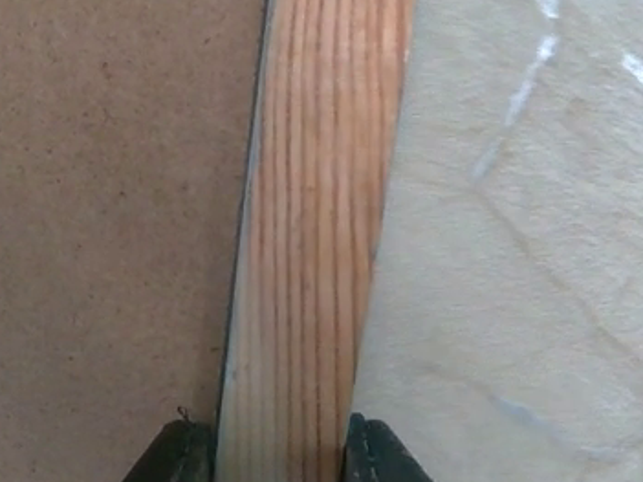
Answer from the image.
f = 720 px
1. What's the distance between point (588, 327) and point (557, 46) (inches)? Leave out the unit.
1.6
2. Could you estimate how far point (462, 92) is from the camera (inches)? Leave out the unit.
4.0
3. Estimate the camera's range to point (588, 327). (in inches) Leave out the unit.
4.3
4. Would you say point (350, 231) sits under 2 in away from the camera?
no
